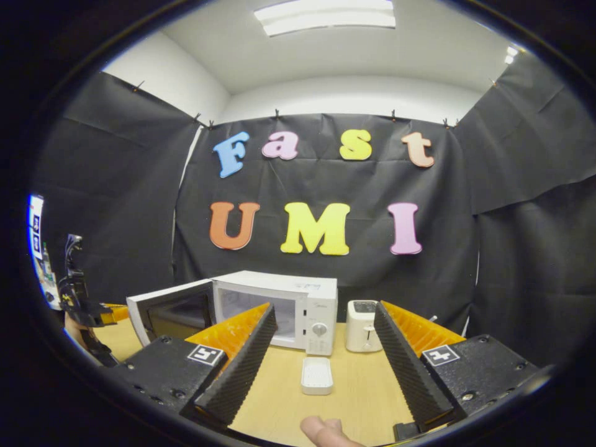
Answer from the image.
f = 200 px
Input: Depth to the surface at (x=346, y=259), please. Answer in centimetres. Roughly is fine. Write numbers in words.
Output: Ninety-six centimetres.
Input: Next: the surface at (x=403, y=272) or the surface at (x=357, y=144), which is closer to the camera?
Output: The surface at (x=403, y=272).
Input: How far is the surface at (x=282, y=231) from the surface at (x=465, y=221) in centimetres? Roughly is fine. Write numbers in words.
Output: One hundred one centimetres.
